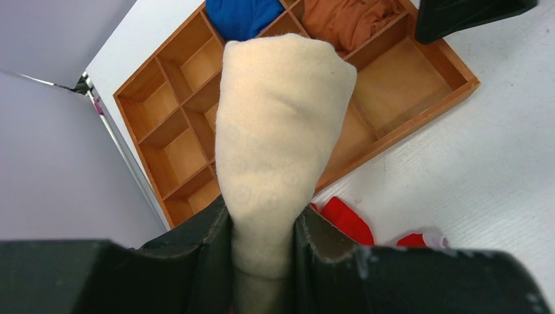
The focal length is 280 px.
Operator: Order point column 47, row 23 and point column 275, row 91 by distance to the camera: which is closest?
Robot: point column 275, row 91
Operator: Tell me the distance from the camera to point column 48, row 235. (in m)
Robot: 0.325 m
Operator: Are the camera and point column 322, row 127 less than 0.04 m apart? (Y/N)
Robot: N
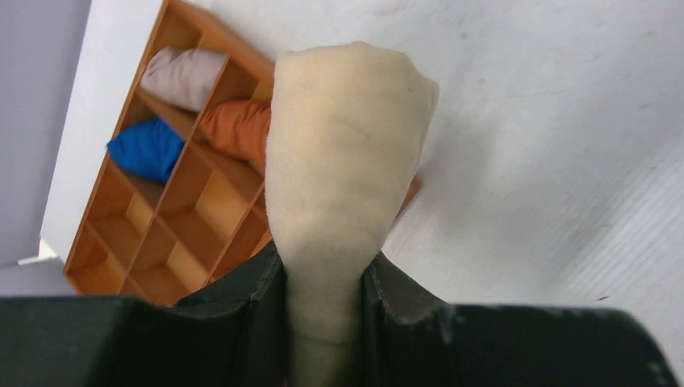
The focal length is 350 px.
Operator: Order point column 506, row 129 and point column 183, row 339 by distance to the camera: which is closest?
Robot: point column 183, row 339
Operator: Tell me the distance from the camera to point column 477, row 180. (in m)
Robot: 0.245 m
Operator: Are the camera and point column 451, row 29 less than 0.1 m apart? (Y/N)
Robot: N
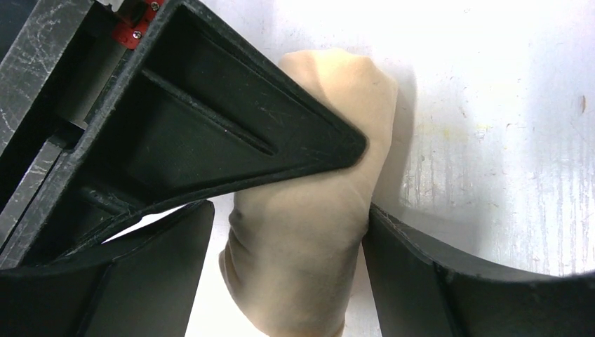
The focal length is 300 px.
Operator: Order point column 429, row 302 and point column 334, row 114 by distance to the camera: which is closest?
Robot: point column 429, row 302
Operator: Tell me the distance from the camera to point column 52, row 71. (in m)
Robot: 0.076 m
Operator: Are the camera and point column 388, row 75 less than 0.2 m apart? (Y/N)
Robot: Y
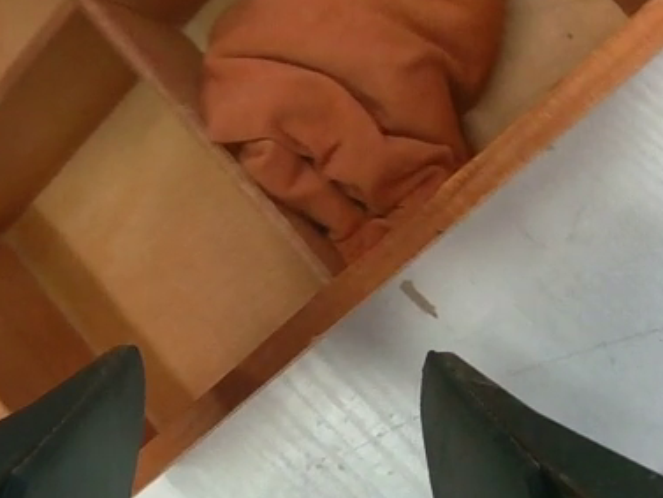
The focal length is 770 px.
Operator: Tell me the distance from the camera to point column 27, row 101. (in m)
Robot: 0.178 m
Operator: Are the camera and point column 268, row 308 less than 0.094 m apart? (Y/N)
Robot: N
